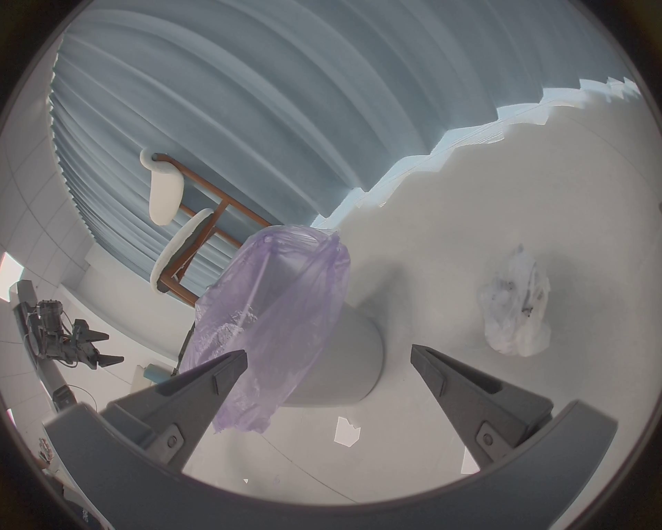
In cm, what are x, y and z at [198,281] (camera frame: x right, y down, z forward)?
(-130.7, 16.7, 152.8)

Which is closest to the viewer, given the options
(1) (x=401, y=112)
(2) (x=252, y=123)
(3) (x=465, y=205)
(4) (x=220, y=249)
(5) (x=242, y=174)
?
(3) (x=465, y=205)

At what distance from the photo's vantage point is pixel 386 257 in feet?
1.299

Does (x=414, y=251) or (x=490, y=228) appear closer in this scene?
(x=490, y=228)

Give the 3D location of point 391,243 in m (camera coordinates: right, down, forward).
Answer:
(0.145, -0.052, 0.410)

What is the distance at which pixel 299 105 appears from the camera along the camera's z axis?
0.381 m

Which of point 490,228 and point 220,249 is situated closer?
point 490,228

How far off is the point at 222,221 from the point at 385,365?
974 mm

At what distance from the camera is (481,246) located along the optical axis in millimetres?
239

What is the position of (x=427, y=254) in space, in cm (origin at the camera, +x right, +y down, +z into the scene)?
(18.7, -2.0, 31.6)

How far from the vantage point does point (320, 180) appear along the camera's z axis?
615 mm

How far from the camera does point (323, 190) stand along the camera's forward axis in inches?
24.94

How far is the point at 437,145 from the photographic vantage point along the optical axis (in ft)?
1.388

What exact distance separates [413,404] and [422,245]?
0.282 m

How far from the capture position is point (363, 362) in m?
0.238

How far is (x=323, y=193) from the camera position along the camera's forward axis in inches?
25.13

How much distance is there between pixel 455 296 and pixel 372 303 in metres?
0.162

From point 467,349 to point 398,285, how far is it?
0.561 feet

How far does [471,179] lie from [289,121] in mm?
554

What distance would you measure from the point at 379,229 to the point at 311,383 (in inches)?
15.88

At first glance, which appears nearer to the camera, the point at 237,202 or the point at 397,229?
the point at 397,229

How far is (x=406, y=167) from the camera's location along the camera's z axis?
531 millimetres

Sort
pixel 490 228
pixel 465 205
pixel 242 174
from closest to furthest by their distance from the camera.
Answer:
pixel 490 228
pixel 465 205
pixel 242 174
